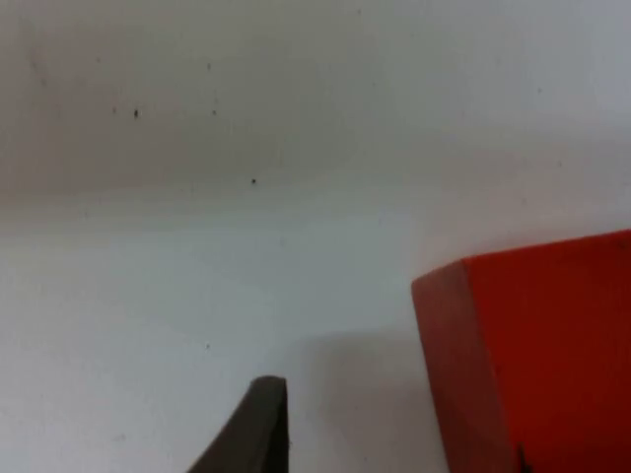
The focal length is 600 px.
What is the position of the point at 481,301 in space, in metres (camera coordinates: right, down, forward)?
(0.029, 0.008, 0.106)

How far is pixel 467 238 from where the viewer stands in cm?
16.0

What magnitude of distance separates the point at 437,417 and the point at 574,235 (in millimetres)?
62

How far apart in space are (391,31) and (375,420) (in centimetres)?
10.5

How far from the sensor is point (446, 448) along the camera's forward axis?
0.494ft

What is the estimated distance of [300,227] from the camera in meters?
0.157

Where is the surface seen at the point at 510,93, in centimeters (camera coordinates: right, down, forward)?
(5.4, -4.4, 16.7)

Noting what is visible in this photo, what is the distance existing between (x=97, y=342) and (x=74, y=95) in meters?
0.064

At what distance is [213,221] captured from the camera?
155mm

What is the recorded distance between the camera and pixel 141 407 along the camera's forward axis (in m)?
0.147

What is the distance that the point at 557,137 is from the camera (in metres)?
0.166

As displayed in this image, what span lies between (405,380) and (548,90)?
9.0cm

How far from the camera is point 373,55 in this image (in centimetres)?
16.5

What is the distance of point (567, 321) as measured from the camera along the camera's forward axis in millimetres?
106

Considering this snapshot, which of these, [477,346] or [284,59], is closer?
[477,346]

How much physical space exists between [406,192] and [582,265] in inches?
2.38

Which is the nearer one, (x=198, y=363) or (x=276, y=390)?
(x=276, y=390)

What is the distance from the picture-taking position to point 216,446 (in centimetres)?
8.7

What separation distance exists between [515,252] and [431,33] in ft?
0.281

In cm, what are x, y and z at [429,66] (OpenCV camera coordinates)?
(3.2, -5.1, 16.6)
